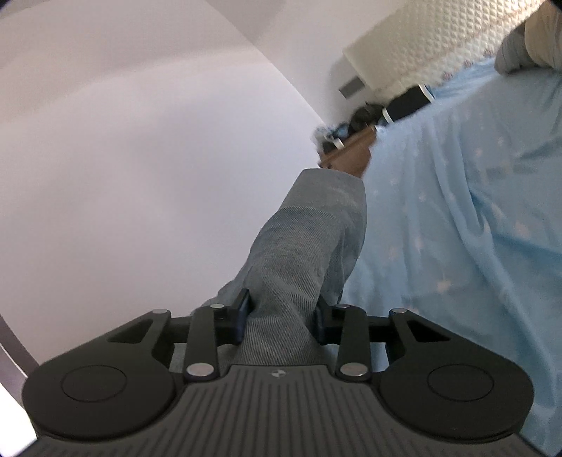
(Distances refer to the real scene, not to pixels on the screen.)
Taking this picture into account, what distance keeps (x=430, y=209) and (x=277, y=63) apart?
1.730 m

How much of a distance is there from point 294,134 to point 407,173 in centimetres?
104.8

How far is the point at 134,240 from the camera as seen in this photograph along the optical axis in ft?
2.519

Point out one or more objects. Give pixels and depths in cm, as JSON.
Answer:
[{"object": "blue-sheeted bed", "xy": [457, 211], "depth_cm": 31.8}]

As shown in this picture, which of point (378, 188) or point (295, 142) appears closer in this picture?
point (378, 188)

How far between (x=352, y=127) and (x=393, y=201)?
3.495 ft

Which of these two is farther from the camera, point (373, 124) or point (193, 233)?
point (373, 124)

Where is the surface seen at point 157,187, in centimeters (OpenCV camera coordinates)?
(-42.9, -15.5, 87.3)

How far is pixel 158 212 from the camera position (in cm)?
85.1

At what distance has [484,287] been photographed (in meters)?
0.203

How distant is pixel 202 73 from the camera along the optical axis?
1178 millimetres

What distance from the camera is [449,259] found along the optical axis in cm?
27.4

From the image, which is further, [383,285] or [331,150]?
[331,150]

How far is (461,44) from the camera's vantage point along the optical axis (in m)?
0.877

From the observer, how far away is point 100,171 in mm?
744

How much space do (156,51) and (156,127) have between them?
52.7cm

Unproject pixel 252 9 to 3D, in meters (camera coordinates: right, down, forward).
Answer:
(-0.182, -1.600, 1.410)

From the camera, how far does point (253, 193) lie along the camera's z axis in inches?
45.25
